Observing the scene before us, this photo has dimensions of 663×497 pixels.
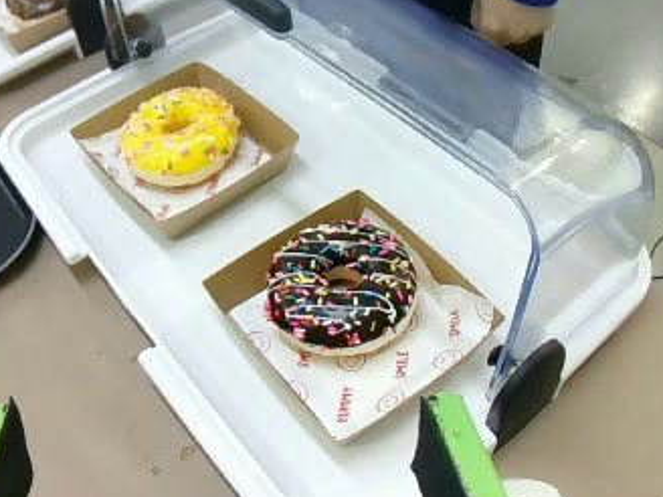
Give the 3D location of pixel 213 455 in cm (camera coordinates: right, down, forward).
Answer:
(-6.5, 11.7, 39.7)

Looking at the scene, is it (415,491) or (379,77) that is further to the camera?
(415,491)

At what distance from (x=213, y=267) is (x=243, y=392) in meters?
0.102

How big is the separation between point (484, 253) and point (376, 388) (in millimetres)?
130

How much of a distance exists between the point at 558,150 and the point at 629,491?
0.701 feet

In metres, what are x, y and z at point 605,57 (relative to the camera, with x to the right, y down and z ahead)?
(0.785, -0.525, 1.925)

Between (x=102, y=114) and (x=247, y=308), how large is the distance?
22.9 centimetres

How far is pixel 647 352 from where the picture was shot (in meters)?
0.449

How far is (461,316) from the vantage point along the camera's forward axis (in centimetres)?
44.7

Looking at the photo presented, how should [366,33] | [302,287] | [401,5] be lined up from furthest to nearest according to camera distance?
[302,287]
[401,5]
[366,33]

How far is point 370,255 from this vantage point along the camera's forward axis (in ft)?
1.497

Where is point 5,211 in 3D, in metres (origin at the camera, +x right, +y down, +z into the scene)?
(-0.262, -0.027, 0.546)

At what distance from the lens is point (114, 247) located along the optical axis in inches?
20.20

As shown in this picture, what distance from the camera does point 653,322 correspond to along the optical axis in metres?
0.462

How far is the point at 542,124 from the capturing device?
33.3 centimetres

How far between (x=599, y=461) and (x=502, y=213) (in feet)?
0.640

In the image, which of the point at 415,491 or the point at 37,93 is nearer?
the point at 415,491

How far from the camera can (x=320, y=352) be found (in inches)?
17.06

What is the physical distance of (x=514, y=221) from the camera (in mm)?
514

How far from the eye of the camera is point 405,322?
43.5 cm

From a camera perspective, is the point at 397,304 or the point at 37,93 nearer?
the point at 397,304

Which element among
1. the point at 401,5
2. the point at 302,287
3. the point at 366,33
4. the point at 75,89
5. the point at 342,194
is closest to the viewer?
the point at 366,33

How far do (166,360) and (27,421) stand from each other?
105 mm
